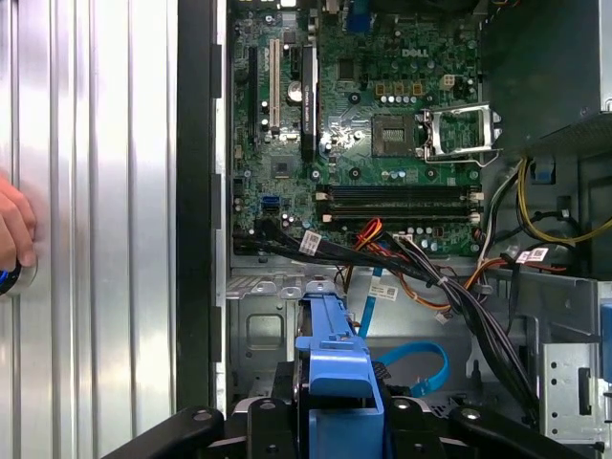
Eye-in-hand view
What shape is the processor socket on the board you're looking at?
Square
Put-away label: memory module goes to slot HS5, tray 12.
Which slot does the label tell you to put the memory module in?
Slot HS5
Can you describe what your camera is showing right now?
I'm looking down into an open computer case with a green Dell motherboard, bundles of cables and a blue plastic part near my gripper, beside a ridged silvery surface where someone's hand is partly visible.
Can you tell me whether the spot at pixel (x=416, y=133) or the point near (x=337, y=357) is closer to the camera?
It looks like the point near (x=337, y=357) is nearer.
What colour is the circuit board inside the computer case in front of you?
Green
Depth estimate for the point near (x=269, y=326), please.
Roughly 15 inches from the viewpoint.
